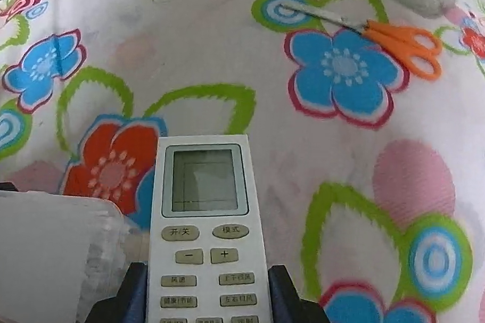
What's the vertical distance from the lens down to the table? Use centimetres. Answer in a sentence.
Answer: The lens's height over the table is 15.3 centimeters.
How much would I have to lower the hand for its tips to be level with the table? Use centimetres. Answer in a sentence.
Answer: The fingertips are 2.0 centimeters off the table.
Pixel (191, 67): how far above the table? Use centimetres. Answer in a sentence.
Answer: Pixel (191, 67) is 0.0 centimeters above the table.
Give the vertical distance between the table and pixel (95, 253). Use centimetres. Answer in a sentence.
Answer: Measured up from the table, pixel (95, 253) is at 5.1 centimeters.
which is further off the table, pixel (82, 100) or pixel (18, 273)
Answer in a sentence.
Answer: Of pixel (82, 100) and pixel (18, 273), pixel (18, 273) is higher.
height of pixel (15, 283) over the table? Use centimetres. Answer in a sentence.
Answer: Relative to the table, the height of pixel (15, 283) is 4.8 centimeters.
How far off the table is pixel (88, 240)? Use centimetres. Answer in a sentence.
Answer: Relative to the table, the height of pixel (88, 240) is 5.2 centimeters.
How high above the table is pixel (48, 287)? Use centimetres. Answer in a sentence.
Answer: Relative to the table, the height of pixel (48, 287) is 5.0 centimeters.
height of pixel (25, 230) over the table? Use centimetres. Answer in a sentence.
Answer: Measured up from the table, pixel (25, 230) is at 5.0 centimeters.
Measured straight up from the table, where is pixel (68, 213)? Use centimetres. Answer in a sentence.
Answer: Relative to the table, the height of pixel (68, 213) is 5.1 centimeters.
